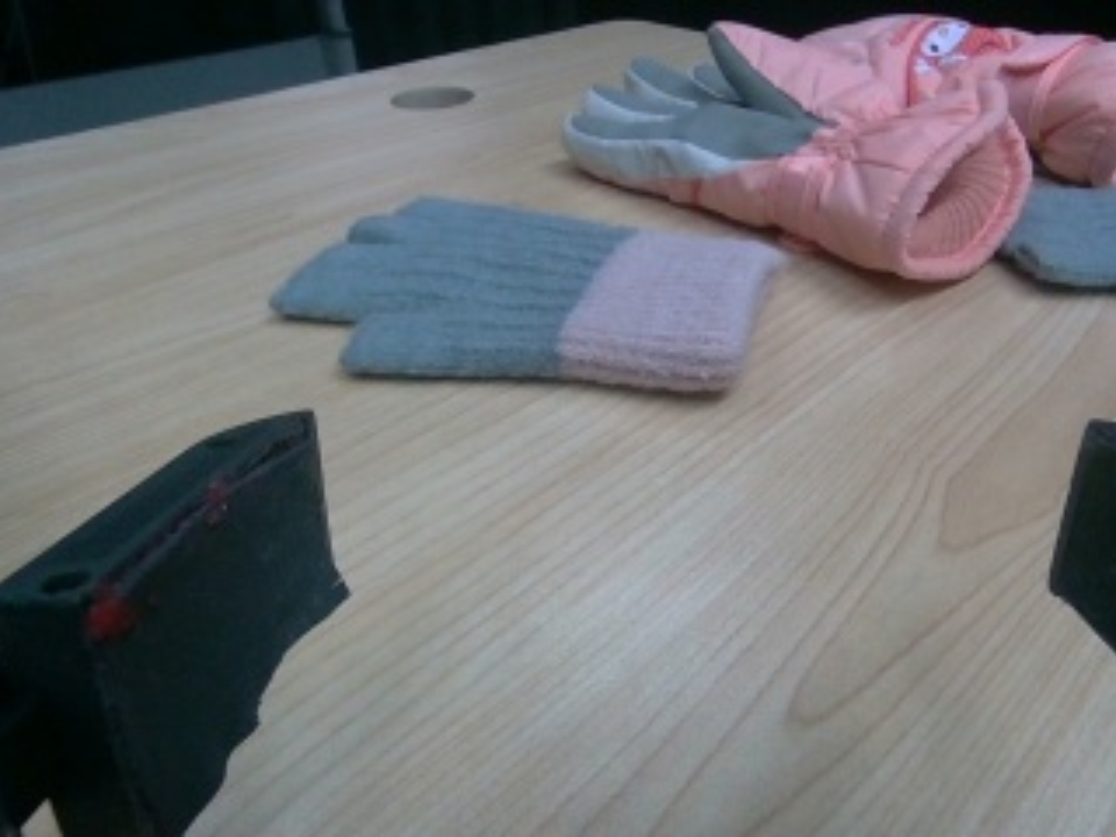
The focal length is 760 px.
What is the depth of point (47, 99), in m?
1.313
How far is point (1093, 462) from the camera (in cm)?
8.5
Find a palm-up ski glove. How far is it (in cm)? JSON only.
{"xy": [831, 148], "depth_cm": 26.8}
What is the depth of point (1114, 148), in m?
0.304
